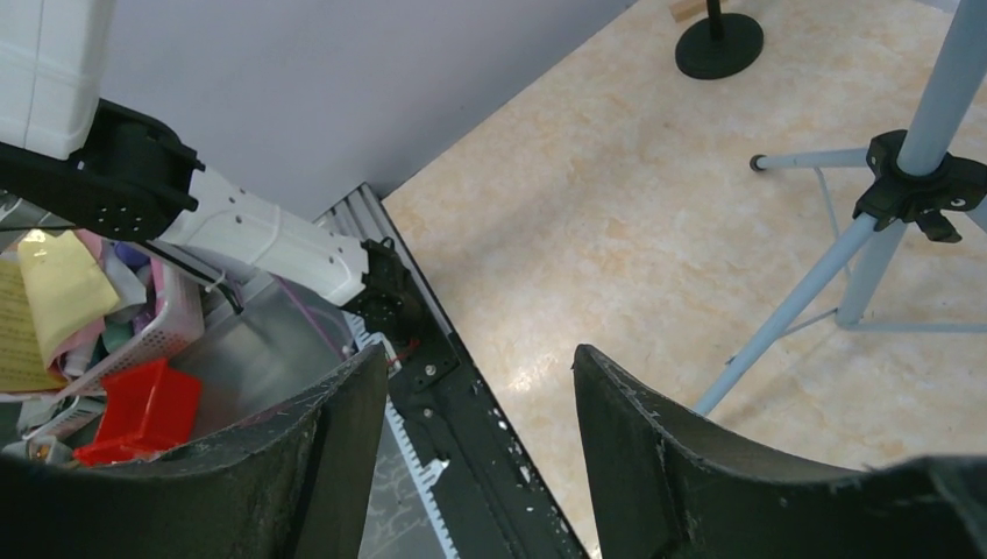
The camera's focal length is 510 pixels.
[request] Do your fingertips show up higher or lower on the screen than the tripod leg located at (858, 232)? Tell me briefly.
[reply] In the image, the fingertips appear lower than the tripod leg located at (858, 232).
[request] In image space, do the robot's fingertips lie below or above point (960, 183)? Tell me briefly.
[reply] In the image, the robot's fingertips are below point (960, 183).
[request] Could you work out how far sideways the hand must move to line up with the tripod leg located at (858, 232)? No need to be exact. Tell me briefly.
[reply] Looks like 9 inches right.
